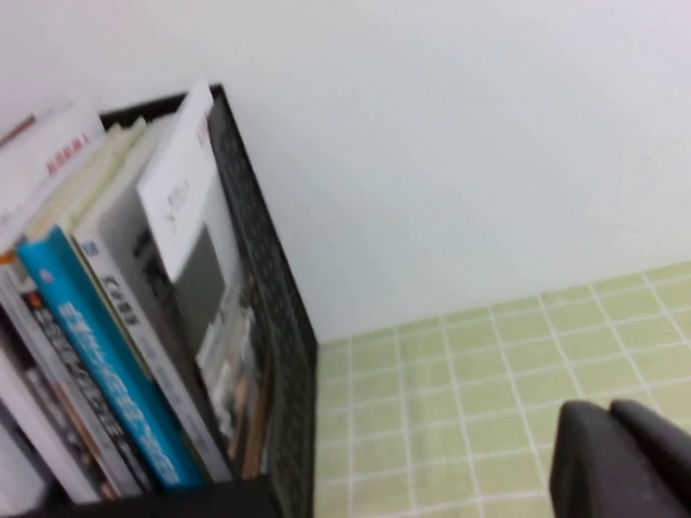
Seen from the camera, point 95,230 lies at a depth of 36.0 centimetres.
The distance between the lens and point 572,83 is 52.6 centimetres.
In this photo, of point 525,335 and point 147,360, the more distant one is point 525,335.
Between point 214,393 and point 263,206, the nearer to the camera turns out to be point 214,393.
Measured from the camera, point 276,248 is 58.8 centimetres away.
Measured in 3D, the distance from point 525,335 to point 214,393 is 31.7 centimetres.
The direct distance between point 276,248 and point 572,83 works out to 28.3 centimetres.
